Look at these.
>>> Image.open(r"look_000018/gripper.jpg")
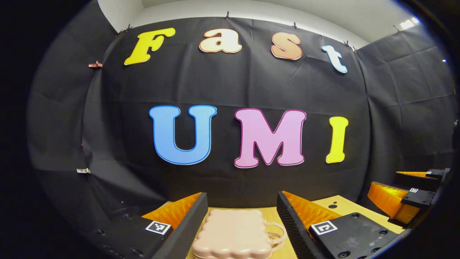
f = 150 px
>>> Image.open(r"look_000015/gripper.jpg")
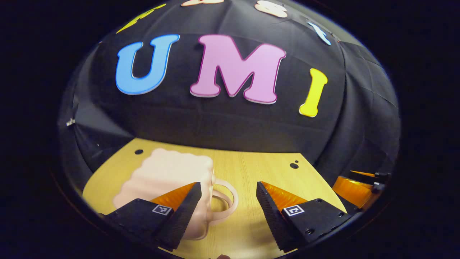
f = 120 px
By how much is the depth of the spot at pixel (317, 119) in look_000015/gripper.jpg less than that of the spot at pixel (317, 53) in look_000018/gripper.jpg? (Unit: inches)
6 inches.
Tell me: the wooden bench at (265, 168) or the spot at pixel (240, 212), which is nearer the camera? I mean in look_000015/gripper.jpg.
The spot at pixel (240, 212).
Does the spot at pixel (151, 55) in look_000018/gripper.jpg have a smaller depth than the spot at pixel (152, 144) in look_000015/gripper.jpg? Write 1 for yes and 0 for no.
0
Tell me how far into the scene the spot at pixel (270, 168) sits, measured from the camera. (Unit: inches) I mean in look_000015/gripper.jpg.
Approximately 21 inches.
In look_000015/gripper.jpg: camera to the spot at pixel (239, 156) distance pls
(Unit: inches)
Approximately 24 inches.
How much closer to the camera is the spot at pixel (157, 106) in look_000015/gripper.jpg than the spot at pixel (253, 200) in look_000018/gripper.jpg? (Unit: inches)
11 inches.
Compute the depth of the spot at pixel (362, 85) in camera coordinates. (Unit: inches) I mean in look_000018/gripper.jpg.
Approximately 27 inches.
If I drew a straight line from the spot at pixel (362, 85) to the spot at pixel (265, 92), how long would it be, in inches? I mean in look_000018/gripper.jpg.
Approximately 31 inches.
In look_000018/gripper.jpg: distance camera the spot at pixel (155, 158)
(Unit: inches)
Approximately 26 inches.
